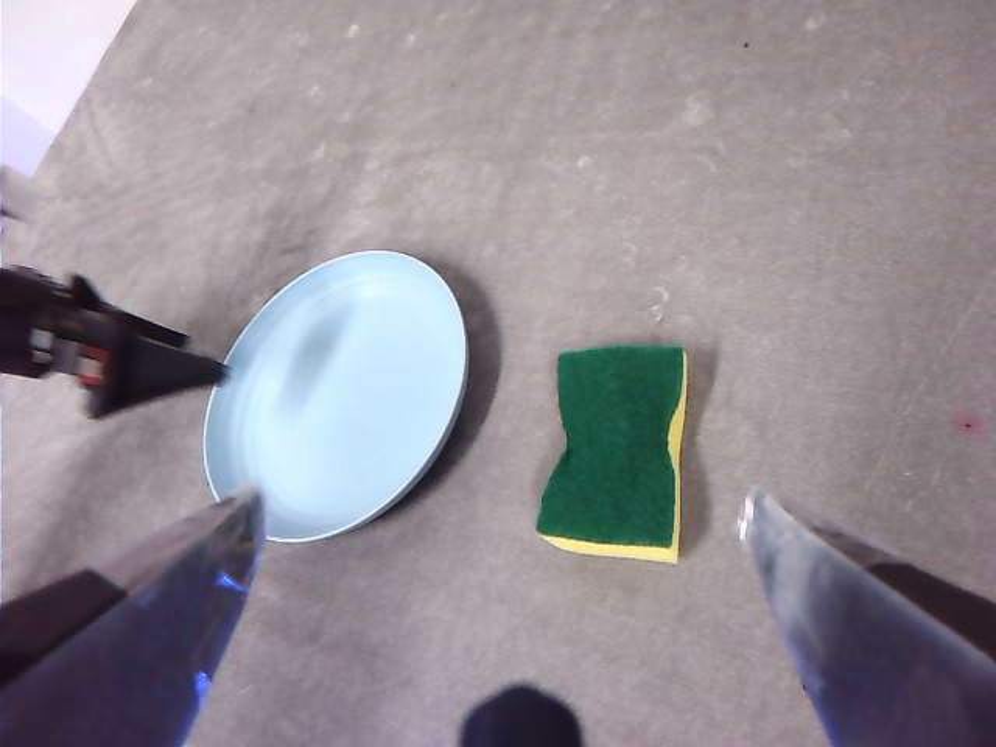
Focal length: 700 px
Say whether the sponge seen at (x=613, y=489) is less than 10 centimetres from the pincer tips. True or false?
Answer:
False.
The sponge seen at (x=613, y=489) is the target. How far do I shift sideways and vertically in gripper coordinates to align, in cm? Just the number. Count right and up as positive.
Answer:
5.0, -10.0
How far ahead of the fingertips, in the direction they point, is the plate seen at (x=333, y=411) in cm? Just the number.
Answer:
31.0
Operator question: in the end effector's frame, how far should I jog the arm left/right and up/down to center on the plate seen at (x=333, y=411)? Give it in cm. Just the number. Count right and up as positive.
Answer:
-11.7, -12.1
